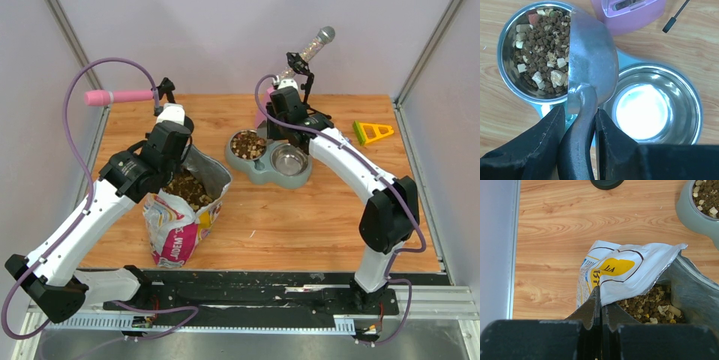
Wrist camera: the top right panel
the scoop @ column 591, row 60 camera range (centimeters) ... 16.3
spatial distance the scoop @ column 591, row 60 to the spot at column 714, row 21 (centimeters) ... 25.1
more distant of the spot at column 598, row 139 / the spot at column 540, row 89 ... spot at column 540, row 89
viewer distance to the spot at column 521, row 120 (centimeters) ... 34.4
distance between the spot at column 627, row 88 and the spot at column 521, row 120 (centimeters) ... 16.9
